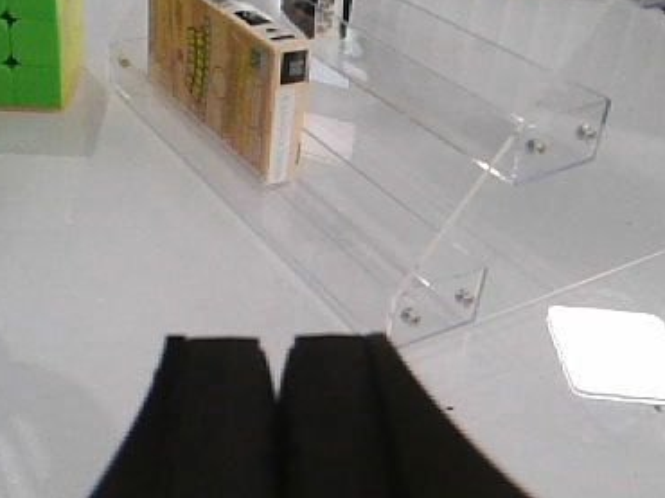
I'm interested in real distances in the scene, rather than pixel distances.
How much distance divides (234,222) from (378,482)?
38.2 centimetres

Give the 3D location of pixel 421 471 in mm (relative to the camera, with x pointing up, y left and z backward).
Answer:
(-20, -8, -84)

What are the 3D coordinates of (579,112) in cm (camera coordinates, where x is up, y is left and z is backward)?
(5.9, -10.5, -38.5)

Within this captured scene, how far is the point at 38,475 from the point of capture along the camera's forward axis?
31.7 cm

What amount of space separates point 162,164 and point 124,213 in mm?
55

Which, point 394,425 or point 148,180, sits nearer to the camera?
point 394,425

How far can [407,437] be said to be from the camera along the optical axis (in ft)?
0.294

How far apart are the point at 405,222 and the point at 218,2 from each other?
0.162 meters

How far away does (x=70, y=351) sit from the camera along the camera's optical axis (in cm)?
37.0

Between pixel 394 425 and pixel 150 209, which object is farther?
pixel 150 209

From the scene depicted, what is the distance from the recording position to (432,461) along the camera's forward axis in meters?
0.086

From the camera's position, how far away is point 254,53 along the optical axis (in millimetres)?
459

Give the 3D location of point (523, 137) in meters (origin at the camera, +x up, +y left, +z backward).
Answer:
(0.046, -0.079, -0.370)

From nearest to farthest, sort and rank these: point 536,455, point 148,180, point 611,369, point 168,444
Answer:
point 168,444 < point 536,455 < point 611,369 < point 148,180

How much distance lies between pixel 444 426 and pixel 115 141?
461 mm

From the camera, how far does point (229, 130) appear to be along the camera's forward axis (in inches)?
19.79

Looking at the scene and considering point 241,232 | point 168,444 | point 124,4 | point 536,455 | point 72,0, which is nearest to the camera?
point 168,444

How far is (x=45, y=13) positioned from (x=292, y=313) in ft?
0.807

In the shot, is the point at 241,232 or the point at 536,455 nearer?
the point at 536,455

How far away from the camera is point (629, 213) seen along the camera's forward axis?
52.5cm

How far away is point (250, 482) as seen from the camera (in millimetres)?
85

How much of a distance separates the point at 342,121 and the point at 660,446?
291mm

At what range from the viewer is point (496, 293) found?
442 millimetres
